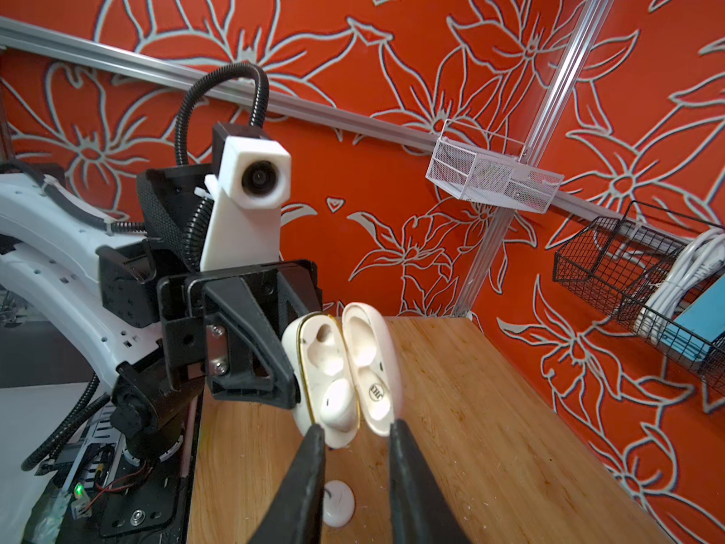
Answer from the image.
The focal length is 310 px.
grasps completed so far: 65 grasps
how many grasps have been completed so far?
65 grasps
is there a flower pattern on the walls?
yes, the walls are covered in outlined flowers.
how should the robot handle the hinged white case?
grip it gently by its outer sides so the hinge isn't strained.
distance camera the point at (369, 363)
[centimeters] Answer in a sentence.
The point at (369, 363) has a depth from the camera of 13 centimetres.
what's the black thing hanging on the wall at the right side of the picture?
it's a black wire basket with a bundled white cable in it.
